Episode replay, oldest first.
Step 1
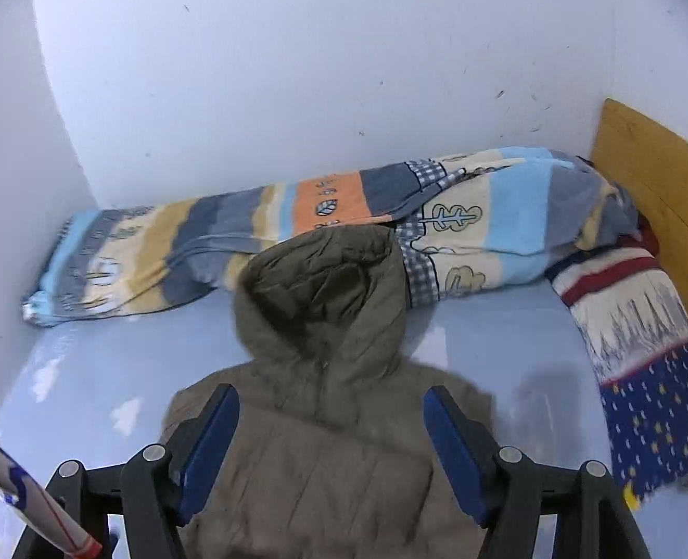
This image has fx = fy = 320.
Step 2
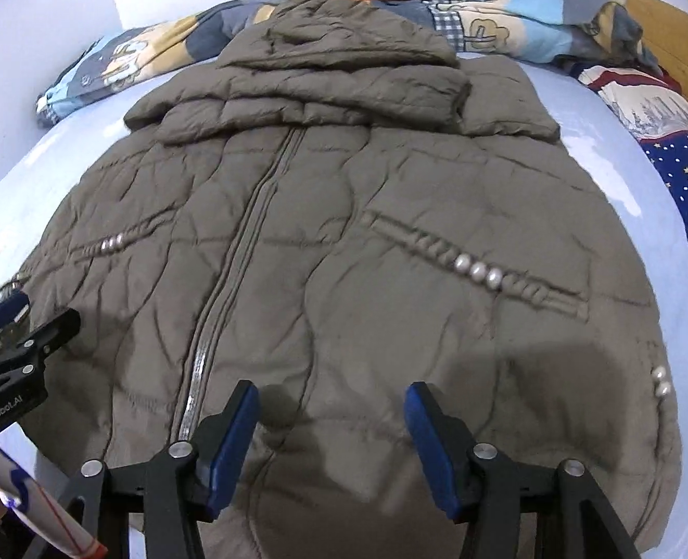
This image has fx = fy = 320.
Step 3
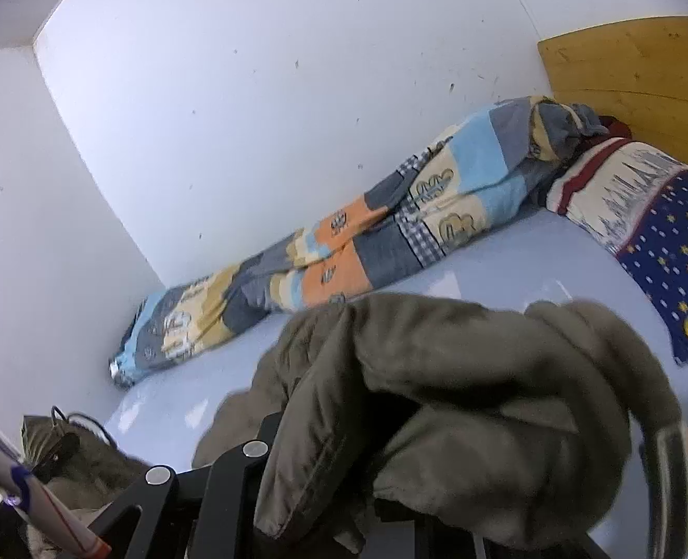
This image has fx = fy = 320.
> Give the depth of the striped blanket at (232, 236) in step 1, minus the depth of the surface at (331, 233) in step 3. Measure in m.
-0.173m.
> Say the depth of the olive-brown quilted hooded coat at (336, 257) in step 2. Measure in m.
0.166m.
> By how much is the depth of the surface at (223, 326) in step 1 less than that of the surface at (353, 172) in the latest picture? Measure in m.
0.460m.
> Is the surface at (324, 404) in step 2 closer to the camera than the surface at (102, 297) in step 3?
Yes.
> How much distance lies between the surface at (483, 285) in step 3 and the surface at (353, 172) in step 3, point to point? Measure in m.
0.710m.
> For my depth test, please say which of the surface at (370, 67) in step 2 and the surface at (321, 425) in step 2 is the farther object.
The surface at (370, 67) in step 2.
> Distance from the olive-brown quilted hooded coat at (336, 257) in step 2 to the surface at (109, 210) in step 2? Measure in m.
0.199m.
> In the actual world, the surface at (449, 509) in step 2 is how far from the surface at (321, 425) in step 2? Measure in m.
0.073m.
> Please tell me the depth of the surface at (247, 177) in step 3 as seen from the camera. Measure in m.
1.127m.
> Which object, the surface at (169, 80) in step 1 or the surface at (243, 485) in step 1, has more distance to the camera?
The surface at (169, 80) in step 1.
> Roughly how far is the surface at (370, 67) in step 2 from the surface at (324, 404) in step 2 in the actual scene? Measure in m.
0.285m.
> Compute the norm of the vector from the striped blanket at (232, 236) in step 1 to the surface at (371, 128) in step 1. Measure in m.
0.519m.
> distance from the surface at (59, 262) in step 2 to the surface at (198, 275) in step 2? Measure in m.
0.160m.
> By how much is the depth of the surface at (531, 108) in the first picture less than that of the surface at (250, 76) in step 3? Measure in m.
0.175m.
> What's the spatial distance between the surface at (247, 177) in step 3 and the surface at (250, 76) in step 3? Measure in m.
0.394m.
